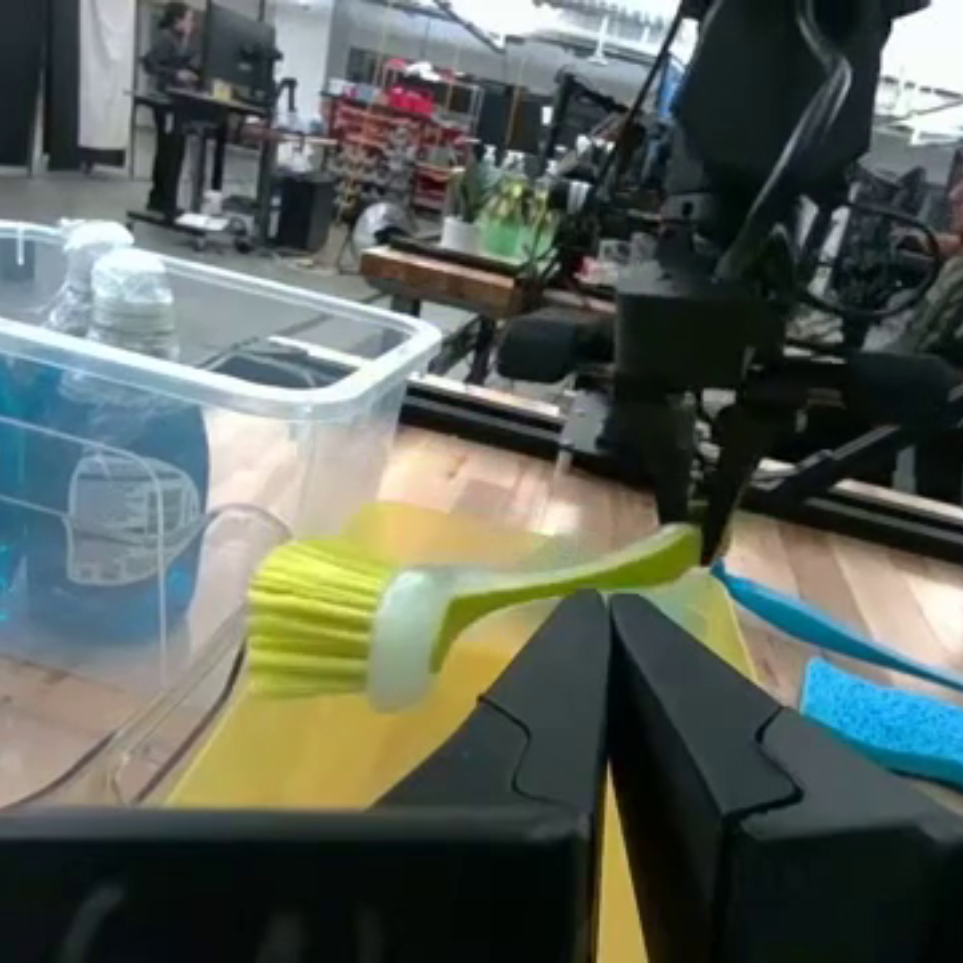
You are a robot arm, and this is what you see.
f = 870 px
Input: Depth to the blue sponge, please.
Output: 437 millimeters
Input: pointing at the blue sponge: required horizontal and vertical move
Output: Right 180 millimeters; down 211 millimeters
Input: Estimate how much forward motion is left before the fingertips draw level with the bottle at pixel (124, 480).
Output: 227 millimeters
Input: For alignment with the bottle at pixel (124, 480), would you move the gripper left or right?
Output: Left
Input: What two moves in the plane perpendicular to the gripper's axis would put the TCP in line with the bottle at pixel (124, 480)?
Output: Left 176 millimeters; down 59 millimeters
